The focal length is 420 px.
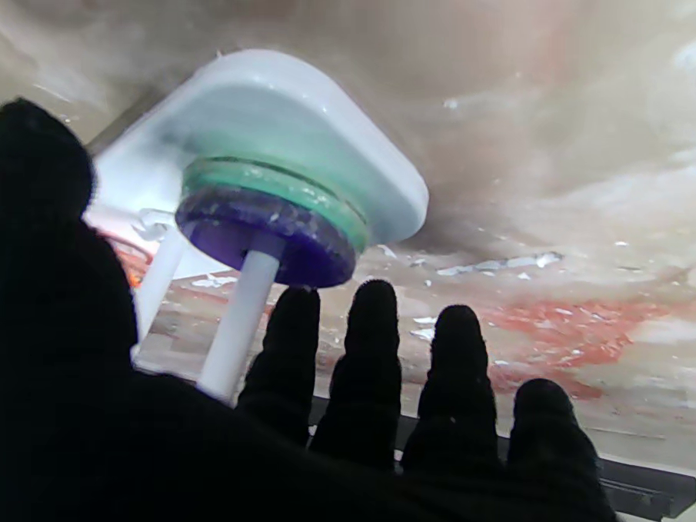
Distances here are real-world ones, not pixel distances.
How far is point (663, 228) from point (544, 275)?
4.8cm

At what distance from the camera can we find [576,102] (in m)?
0.096

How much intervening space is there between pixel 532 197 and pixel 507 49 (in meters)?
0.055

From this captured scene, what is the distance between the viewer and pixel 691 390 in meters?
0.273

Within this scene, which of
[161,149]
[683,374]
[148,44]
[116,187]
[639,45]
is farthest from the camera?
[683,374]

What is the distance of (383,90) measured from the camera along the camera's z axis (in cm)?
10.3

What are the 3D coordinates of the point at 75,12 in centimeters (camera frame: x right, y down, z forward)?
(-6.7, -6.1, 9.9)

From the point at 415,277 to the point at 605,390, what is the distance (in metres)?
0.207

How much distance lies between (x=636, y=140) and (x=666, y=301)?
0.103 metres

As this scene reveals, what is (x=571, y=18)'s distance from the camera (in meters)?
0.079

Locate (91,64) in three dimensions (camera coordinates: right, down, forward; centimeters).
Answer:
(-7.3, -5.6, 11.5)

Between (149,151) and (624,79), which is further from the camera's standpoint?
(149,151)

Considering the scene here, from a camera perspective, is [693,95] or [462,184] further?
[462,184]

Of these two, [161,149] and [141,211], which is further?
[141,211]

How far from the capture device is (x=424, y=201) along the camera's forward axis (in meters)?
0.132

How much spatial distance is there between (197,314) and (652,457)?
0.469 m

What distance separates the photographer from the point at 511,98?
9.9 cm

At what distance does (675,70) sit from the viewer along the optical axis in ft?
0.278

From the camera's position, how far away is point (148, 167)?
14.5cm

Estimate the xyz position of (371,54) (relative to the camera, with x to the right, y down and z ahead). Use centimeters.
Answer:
(0.5, -4.7, 9.4)

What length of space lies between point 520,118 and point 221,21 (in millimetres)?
74

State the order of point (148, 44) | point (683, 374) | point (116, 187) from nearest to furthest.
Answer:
1. point (148, 44)
2. point (116, 187)
3. point (683, 374)

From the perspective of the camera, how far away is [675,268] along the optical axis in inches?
5.91
